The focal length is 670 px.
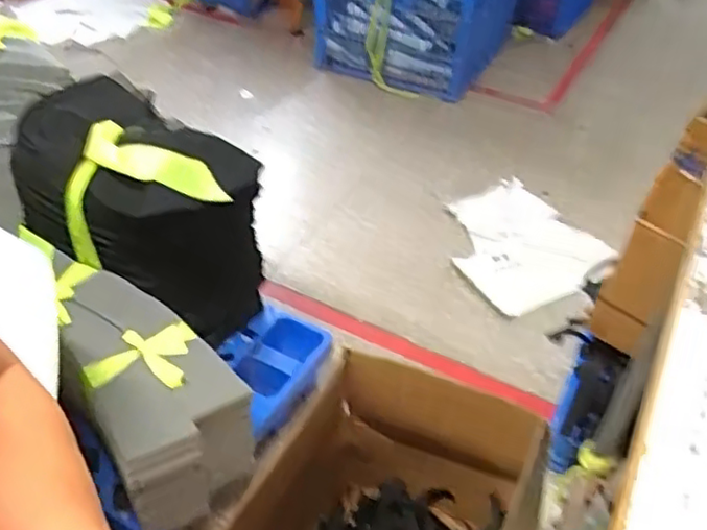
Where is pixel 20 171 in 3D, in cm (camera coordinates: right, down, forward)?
(-56.9, -16.0, 115.9)

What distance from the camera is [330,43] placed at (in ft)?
8.08

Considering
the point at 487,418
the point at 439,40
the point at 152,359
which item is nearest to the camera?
the point at 487,418

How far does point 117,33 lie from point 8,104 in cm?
150.1

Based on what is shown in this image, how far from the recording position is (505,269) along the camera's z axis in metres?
1.74

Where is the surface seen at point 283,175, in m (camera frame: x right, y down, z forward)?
(-0.216, -0.277, 2.083)

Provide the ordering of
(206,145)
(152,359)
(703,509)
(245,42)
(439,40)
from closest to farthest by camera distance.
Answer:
(703,509)
(152,359)
(206,145)
(439,40)
(245,42)

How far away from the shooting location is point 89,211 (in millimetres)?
1054

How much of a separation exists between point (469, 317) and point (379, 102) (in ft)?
3.64

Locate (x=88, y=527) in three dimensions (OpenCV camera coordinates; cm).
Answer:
(-13.9, 13.8, 35.6)

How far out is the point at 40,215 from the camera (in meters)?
1.16

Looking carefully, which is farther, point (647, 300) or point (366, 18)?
point (366, 18)

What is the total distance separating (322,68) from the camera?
8.264 feet

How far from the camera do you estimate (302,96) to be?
241.0cm

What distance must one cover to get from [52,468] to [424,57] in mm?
2132

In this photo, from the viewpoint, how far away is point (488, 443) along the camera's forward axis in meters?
0.96

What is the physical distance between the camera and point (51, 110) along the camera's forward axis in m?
1.19

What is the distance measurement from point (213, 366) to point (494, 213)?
1076mm

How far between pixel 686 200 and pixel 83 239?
93.6 cm

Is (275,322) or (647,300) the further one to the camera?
(275,322)

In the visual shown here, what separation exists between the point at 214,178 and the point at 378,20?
1397 millimetres

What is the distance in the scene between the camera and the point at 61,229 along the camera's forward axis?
1.15 meters
